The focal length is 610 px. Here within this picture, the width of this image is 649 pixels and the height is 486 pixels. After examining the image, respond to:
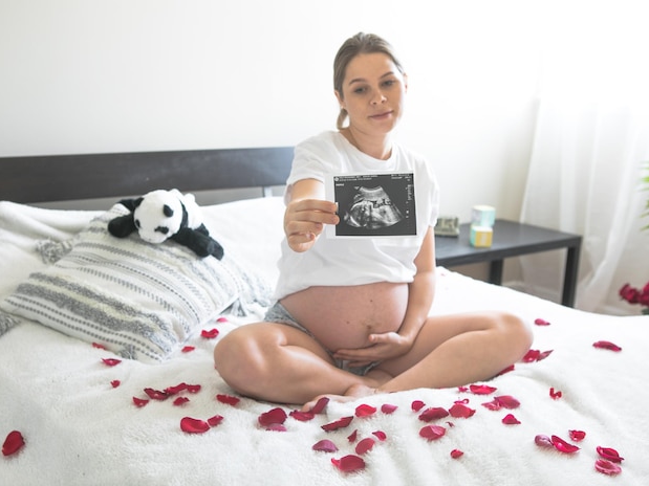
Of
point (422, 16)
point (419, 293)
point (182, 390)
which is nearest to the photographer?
point (182, 390)

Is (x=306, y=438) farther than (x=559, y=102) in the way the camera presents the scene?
No

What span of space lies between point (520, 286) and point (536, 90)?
94 centimetres

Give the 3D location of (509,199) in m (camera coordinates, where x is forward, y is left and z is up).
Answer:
(2.97, -0.89, 0.21)

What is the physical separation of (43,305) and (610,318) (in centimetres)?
131

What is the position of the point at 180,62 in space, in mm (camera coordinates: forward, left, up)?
(1965, 460, 580)

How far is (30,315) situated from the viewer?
1.34 m

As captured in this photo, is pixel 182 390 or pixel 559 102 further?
pixel 559 102

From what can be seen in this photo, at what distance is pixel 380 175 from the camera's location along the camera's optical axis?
109cm

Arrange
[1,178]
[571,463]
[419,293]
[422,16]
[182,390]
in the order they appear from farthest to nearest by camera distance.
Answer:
[422,16] > [1,178] > [419,293] > [182,390] > [571,463]

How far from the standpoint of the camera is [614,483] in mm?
820

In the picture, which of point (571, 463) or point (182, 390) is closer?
point (571, 463)

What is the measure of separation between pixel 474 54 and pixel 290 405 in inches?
79.6

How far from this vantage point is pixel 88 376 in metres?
1.15

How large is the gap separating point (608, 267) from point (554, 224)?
15.2 inches

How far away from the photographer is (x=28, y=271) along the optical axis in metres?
1.46

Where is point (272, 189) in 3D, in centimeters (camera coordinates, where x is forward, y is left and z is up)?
(226, 19, 20)

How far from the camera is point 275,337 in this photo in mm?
1157

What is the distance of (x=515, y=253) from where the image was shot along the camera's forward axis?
2.35 meters

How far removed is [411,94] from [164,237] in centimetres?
142

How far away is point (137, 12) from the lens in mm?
1859

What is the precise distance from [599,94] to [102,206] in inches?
78.2

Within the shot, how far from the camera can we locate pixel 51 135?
180 cm
